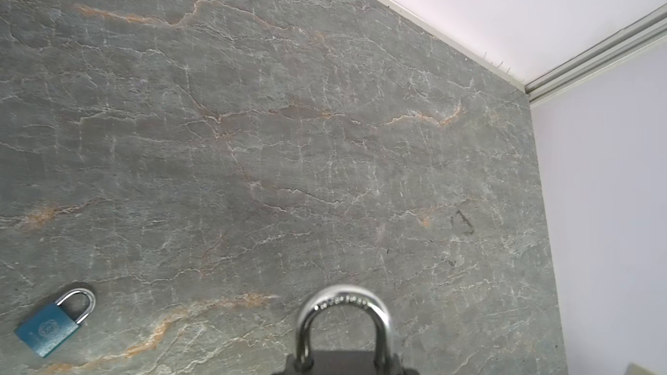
The true width of the blue padlock is 2.4 cm.
The blue padlock lies at roughly 21.1 cm from the camera.
